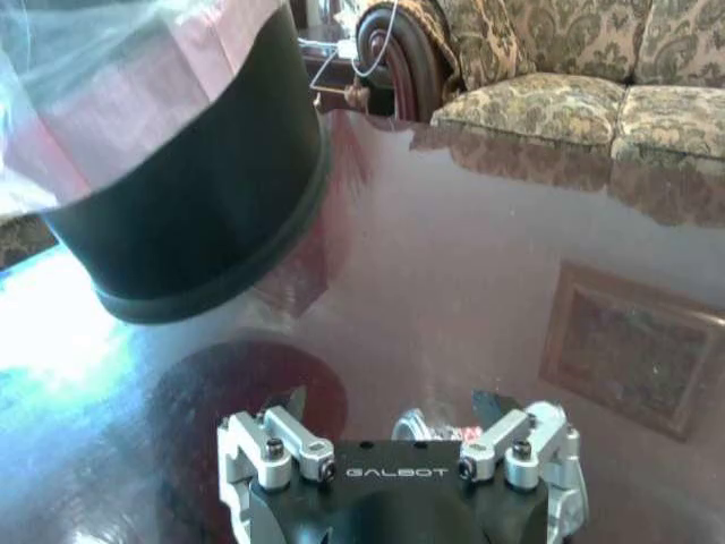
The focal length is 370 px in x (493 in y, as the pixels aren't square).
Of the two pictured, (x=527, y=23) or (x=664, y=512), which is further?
(x=527, y=23)

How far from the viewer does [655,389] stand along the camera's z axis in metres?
0.313

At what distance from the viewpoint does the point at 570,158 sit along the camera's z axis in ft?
2.334

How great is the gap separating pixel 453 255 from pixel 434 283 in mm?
60

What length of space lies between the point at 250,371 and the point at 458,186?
0.430 metres

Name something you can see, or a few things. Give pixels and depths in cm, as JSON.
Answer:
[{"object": "half-hidden shiny wrapper", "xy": [421, 426], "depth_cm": 29.4}]

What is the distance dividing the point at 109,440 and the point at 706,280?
0.619 m

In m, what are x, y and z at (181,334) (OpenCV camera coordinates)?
(-0.188, 0.045, 0.375)

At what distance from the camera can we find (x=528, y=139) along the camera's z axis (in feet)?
3.563

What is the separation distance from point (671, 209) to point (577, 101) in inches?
26.89

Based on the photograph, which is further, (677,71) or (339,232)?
(677,71)

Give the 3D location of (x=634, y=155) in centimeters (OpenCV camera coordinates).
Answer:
(70.1, -23.6, 95.1)

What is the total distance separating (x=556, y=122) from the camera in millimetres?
1062

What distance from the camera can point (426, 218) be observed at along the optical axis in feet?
1.798

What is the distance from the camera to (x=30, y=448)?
0.946 feet

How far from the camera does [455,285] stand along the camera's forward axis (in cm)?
42.9

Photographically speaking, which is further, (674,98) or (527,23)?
(527,23)

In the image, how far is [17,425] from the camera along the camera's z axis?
0.305 m
